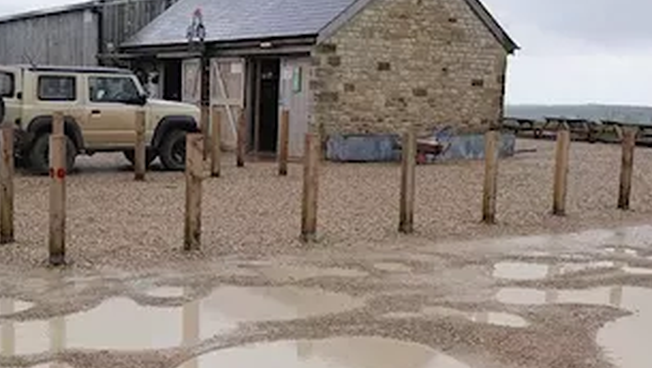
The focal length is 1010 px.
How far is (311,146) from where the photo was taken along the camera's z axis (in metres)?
10.2

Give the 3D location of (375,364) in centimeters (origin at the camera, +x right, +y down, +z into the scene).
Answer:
(27, 102, 570)

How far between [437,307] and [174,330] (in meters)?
2.00

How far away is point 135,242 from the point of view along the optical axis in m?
9.41

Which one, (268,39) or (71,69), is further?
(268,39)

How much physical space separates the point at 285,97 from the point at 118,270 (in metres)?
13.4

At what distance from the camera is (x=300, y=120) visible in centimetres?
2085

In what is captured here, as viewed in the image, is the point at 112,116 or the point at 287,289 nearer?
the point at 287,289

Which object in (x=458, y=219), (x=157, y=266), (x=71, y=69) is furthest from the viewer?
(x=71, y=69)

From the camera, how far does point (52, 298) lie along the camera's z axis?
697cm

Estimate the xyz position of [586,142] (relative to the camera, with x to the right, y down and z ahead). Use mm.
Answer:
(7814, -1237, 31753)

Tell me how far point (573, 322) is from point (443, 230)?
13.9 ft

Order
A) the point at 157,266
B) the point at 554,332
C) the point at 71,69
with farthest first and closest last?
the point at 71,69 → the point at 157,266 → the point at 554,332

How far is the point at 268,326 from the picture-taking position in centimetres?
649

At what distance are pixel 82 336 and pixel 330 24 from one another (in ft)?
48.4

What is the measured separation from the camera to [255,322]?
6593mm

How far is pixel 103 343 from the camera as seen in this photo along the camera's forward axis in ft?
19.2

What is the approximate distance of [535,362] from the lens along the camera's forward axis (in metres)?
5.92

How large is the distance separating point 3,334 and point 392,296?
294cm

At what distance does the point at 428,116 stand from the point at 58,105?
906cm

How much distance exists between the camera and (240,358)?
18.7ft

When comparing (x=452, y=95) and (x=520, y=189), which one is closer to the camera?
(x=520, y=189)

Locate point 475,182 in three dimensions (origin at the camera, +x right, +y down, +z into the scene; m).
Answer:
(2.44, -0.01, 17.05)
